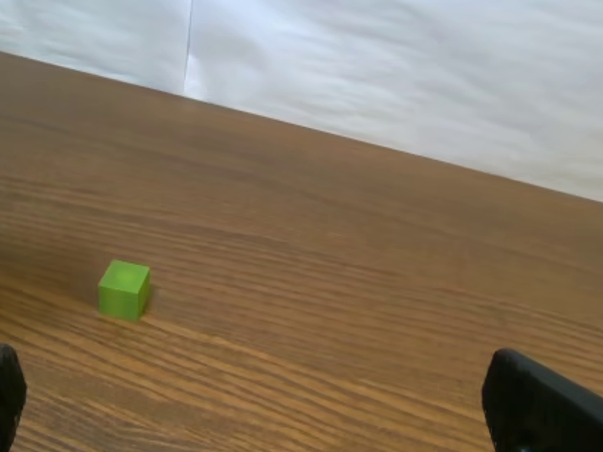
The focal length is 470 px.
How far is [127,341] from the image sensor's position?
0.938ft

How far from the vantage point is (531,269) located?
18.31 inches

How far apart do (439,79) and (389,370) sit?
1.281 ft

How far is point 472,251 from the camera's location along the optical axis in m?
0.47

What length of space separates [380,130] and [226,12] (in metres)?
0.24

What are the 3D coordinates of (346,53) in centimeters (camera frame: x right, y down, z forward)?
(5.2, -20.8, 57.9)

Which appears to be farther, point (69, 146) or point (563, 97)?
point (563, 97)

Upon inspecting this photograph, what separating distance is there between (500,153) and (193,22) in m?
0.42

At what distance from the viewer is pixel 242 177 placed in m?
0.49

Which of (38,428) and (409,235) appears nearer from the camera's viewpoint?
(38,428)

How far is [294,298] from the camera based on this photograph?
356mm

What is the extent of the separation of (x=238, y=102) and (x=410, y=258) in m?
0.33

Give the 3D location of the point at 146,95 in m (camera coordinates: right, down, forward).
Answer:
(-0.205, -0.171, 0.601)

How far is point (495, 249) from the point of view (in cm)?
48.0

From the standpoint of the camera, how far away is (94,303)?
305 mm

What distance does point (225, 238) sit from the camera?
1.302 feet

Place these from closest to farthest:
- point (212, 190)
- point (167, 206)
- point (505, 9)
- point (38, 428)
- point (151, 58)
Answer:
point (38, 428)
point (167, 206)
point (212, 190)
point (505, 9)
point (151, 58)

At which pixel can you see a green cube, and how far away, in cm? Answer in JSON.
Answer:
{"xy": [125, 288], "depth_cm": 29.5}
